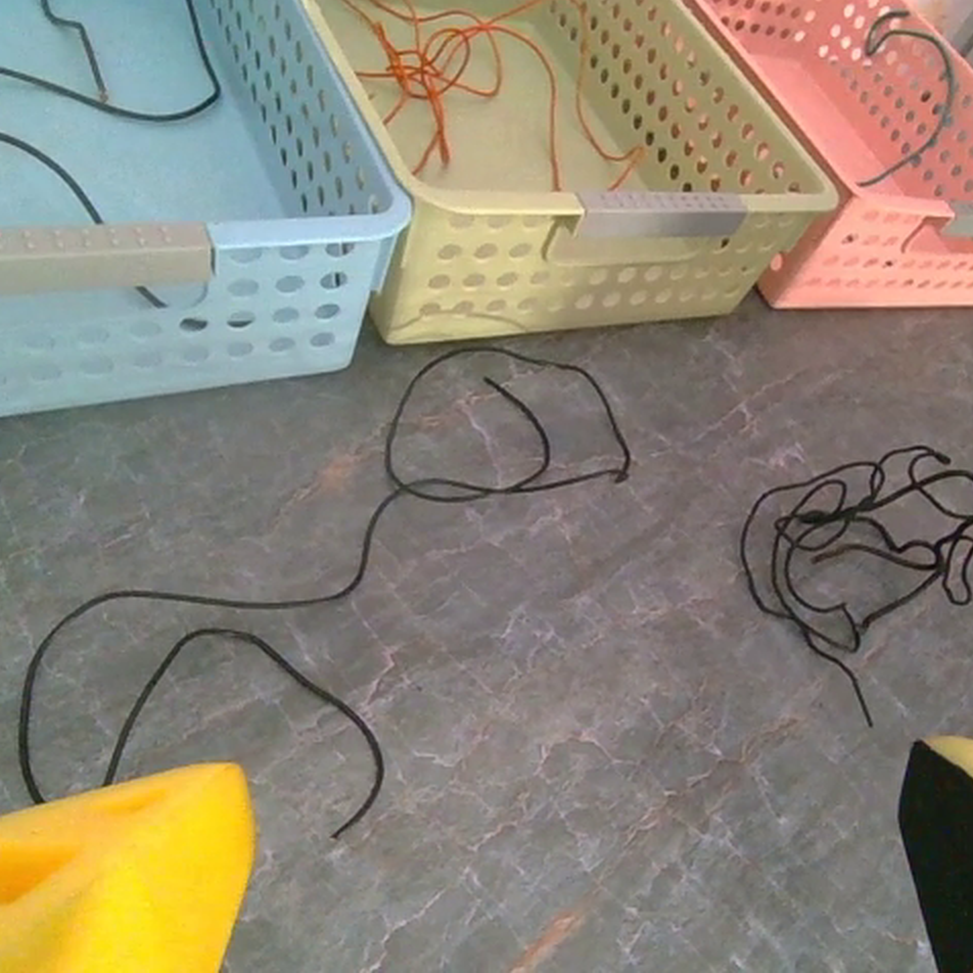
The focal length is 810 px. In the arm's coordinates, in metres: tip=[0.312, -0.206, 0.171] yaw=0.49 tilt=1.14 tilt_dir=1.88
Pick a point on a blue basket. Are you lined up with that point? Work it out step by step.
Blue basket: at (64, 258)
Where the gripper would land if it went straight down: (364, 954)
Offset right in the image ≈ -0.110 m
Offset up in the image ≈ 0.138 m
Image right, in the arm's axes = (cos(yaw), sin(yaw)) = (cos(0.49), sin(0.49)) = (0.882, 0.471)
Image up, in the arm's axes = (-sin(yaw), cos(yaw)) = (-0.471, 0.882)
Move = offset right · image right + offset up · image up = -0.110 · (0.882, 0.471) + 0.138 · (-0.471, 0.882) = (-0.162, 0.070) m
New position = tip + move = (0.312, -0.206) + (-0.162, 0.070) = (0.150, -0.136) m
Length of the move = √((-0.162)² + 0.070²) = 0.176 m
Lined up (within 0.02 m)? 0.176 ≥ 0.02, so no
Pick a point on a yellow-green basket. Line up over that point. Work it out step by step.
Yellow-green basket: at (636, 207)
Where the gripper would land if it went straight down: (364, 954)
Offset right in the image ≈ 0.049 m
Offset up in the image ≈ 0.231 m
Image right, in the arm's axes = (cos(yaw), sin(yaw)) = (cos(0.49), sin(0.49)) = (0.882, 0.471)
Image up, in the arm's axes = (-sin(yaw), cos(yaw)) = (-0.471, 0.882)
Move = offset right · image right + offset up · image up = 0.049 · (0.882, 0.471) + 0.231 · (-0.471, 0.882) = (-0.066, 0.227) m
New position = tip + move = (0.312, -0.206) + (-0.066, 0.227) = (0.246, 0.021) m
Length of the move = √((-0.066)² + 0.227²) = 0.236 m
Lined up to begin with (within 0.02 m)? 0.236 ≥ 0.02, so no
